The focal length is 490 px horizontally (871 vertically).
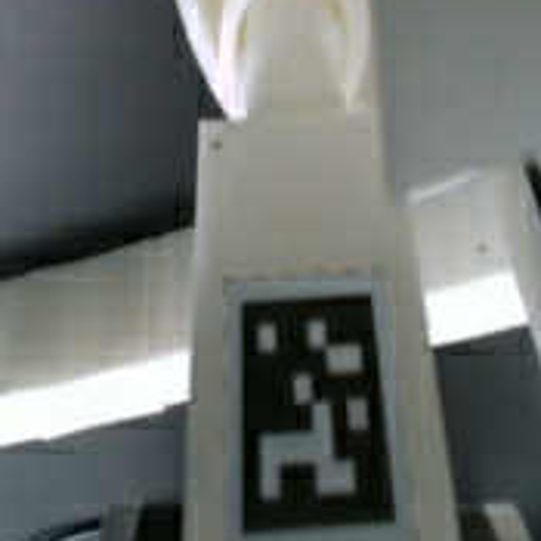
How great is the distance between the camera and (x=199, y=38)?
0.104 metres

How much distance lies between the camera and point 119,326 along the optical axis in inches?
6.94

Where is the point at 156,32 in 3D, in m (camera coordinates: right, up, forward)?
(-0.034, 0.039, 0.145)

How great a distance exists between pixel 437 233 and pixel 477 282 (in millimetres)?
15

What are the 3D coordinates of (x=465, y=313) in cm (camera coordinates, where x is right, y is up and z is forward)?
(6.5, -0.8, 16.2)

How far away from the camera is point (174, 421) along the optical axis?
0.258 meters

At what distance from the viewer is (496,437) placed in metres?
0.280

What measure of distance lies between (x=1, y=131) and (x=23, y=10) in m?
0.032

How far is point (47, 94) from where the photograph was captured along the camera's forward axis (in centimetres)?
15.4

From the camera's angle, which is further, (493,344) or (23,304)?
(493,344)

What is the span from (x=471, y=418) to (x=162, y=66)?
0.667 feet

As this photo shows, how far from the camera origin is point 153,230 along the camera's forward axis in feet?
0.610

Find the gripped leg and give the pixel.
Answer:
(304,338)

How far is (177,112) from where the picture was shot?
159 millimetres

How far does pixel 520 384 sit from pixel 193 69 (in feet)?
0.642

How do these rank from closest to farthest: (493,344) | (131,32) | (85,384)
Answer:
(131,32) < (85,384) < (493,344)

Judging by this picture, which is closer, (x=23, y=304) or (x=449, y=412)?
(x=23, y=304)

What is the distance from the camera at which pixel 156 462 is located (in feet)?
0.920
